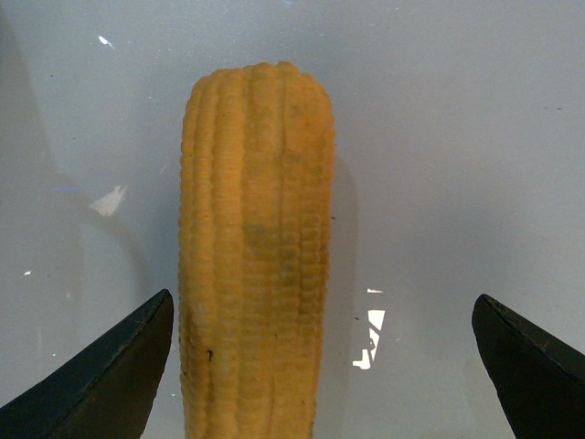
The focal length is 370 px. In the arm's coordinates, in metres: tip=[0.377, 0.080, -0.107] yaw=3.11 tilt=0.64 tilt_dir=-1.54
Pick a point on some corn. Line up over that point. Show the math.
Corn: pixel (256, 256)
Going straight down, the gripper lands at: (320, 302)
Gap right in the picture ≈ -0.018 m
Gap up in the picture ≈ 0.013 m
Picture right, in the arm's axes = (cos(yaw), sin(yaw)) = (cos(3.11), sin(3.11)) = (-1.000, 0.032)
Picture up, in the arm's axes = (-sin(yaw), cos(yaw)) = (-0.032, -1.000)
Move = gap right · picture right + gap up · picture up = -0.018 · (-1.000, 0.032) + 0.013 · (-0.032, -1.000) = (0.018, -0.014) m
New position = tip + move = (0.377, 0.080) + (0.018, -0.014) = (0.395, 0.066) m
Distance to move = √(0.018² + (-0.014)²) = 0.023 m
Lined up before moving (within 0.02 m)? 0.023 ≥ 0.02, so no
